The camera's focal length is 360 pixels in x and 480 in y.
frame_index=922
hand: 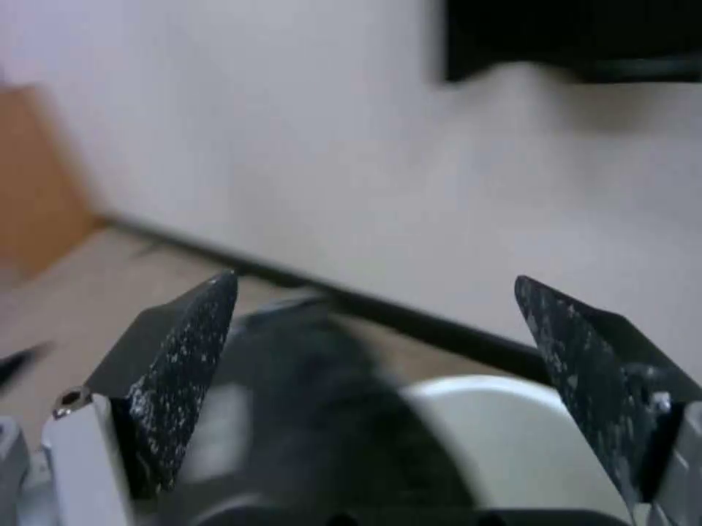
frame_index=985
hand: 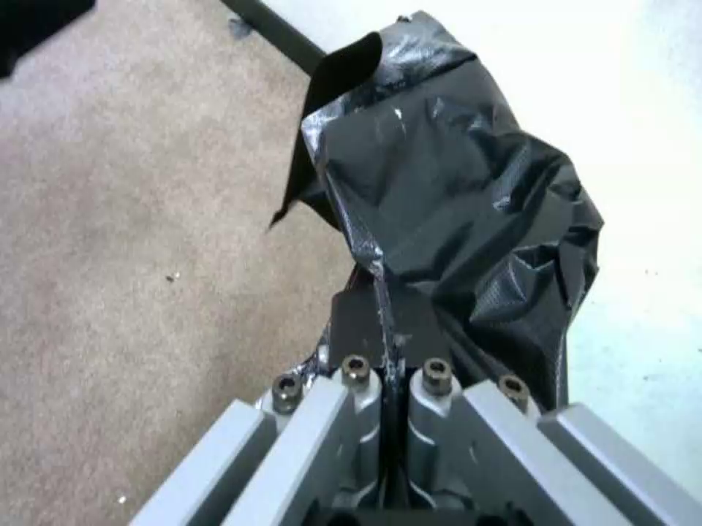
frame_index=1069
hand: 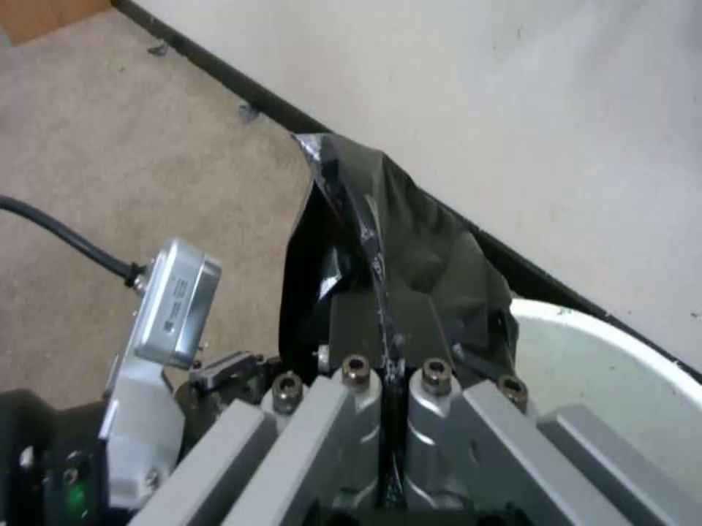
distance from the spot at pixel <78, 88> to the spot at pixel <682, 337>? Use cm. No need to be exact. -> ~144 centimetres
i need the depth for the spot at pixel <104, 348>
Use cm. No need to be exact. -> ~63 centimetres
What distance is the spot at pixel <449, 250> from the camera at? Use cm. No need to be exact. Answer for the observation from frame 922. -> ~61 centimetres
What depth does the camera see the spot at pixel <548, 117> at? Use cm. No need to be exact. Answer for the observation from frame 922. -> ~43 centimetres
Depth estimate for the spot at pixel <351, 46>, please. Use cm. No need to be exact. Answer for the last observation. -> ~61 centimetres
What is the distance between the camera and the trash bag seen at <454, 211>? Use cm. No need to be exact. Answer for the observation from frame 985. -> ~15 centimetres
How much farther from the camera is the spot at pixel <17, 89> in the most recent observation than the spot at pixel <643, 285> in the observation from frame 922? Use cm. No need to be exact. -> 60 centimetres
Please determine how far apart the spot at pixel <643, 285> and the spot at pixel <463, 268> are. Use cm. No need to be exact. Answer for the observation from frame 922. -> ~24 centimetres
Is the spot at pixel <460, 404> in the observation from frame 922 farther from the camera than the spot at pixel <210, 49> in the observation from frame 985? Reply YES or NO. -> NO
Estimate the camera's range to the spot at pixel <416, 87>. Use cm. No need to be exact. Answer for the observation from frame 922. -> ~51 centimetres
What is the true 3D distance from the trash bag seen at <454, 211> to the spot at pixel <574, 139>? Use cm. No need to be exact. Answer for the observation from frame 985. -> ~38 centimetres
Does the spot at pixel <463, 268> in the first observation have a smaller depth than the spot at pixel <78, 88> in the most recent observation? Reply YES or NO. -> YES
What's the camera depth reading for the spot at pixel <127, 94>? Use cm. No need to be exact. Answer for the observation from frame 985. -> ~71 centimetres
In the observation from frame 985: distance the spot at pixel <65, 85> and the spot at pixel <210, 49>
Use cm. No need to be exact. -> ~29 centimetres
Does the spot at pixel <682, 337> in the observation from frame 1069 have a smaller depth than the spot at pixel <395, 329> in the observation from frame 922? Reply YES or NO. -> YES
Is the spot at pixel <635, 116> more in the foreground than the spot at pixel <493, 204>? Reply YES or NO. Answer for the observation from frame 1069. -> YES
